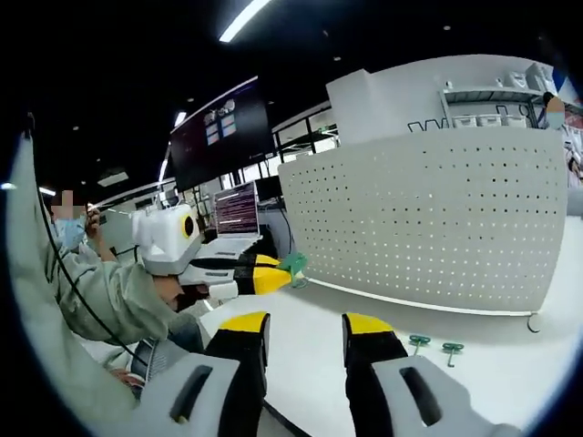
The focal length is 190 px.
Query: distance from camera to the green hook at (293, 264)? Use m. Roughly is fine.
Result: 0.21 meters
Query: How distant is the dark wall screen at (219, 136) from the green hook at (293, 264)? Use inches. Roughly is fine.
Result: 28 inches
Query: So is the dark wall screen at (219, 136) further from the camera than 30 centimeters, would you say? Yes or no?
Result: Yes
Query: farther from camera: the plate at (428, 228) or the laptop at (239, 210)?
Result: The laptop
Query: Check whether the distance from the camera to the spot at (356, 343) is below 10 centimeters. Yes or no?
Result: Yes
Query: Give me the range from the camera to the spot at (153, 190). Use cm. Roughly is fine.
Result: 416 centimeters
